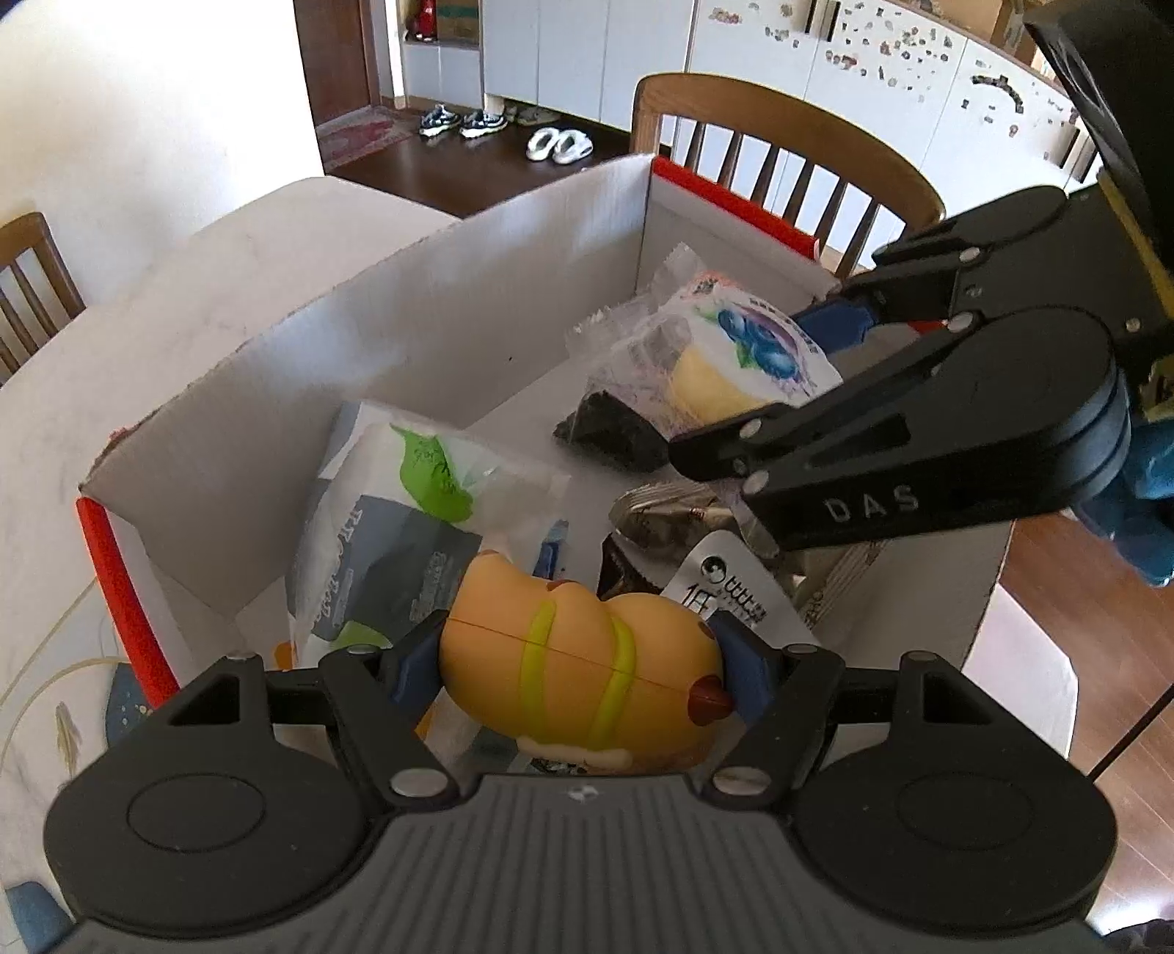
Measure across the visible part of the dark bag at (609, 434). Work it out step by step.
True span ≈ 4.6 cm
Opposite edges: (575, 411), (660, 468)
Span in the image = √((660 − 575)² + (468 − 411)²) = 102 px
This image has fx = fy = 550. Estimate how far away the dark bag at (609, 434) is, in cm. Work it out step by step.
Distance from the camera = focal length × true span ÷ span in the image = 550 × 4.6 ÷ 102 = 24.8 cm
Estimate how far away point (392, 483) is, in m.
0.16
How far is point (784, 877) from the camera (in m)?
0.04
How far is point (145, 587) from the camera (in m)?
0.12
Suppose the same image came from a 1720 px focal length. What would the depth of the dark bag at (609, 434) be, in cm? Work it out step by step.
Distance from the camera = focal length × true span ÷ span in the image = 1720 × 4.6 ÷ 102 = 77.6 cm
